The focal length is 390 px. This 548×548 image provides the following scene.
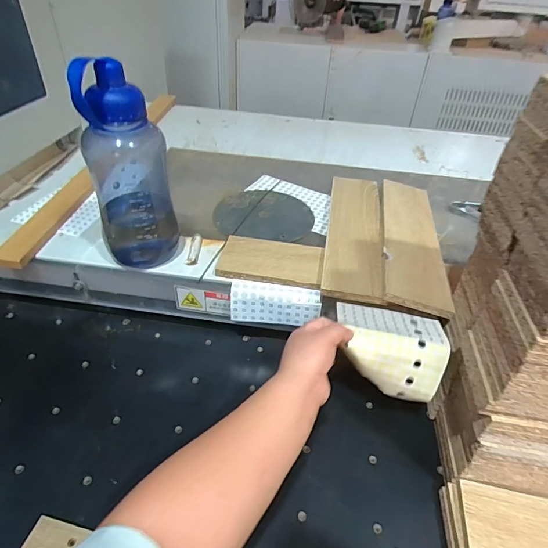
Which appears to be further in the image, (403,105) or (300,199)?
(403,105)

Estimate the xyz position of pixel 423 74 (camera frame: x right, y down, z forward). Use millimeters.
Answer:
(797, -1066, 2063)

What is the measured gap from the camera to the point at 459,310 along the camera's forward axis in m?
0.49

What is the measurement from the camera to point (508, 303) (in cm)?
35.2

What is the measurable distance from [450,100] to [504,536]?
2208mm

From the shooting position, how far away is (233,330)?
2.101 ft

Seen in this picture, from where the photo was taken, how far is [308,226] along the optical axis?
0.69m

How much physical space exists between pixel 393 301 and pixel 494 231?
0.15 metres

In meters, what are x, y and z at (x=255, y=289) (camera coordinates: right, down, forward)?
(-0.026, 0.023, 0.557)

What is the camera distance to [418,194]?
768mm

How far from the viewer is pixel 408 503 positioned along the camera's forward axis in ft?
1.46

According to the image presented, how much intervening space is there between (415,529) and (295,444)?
0.613 ft

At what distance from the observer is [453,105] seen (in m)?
2.11

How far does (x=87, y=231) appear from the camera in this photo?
2.172ft

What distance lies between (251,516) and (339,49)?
2.31 meters

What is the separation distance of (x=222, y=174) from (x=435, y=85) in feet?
5.85

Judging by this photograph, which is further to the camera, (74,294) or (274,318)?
(74,294)

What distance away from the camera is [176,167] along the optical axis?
79.8cm

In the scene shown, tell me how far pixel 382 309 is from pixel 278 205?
311mm

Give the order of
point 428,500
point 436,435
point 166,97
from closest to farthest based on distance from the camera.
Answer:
1. point 428,500
2. point 436,435
3. point 166,97

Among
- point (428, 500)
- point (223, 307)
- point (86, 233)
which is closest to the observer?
point (428, 500)

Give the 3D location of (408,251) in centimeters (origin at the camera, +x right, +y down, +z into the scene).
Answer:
(20.4, -3.4, 58.5)

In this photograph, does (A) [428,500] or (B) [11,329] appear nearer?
(A) [428,500]
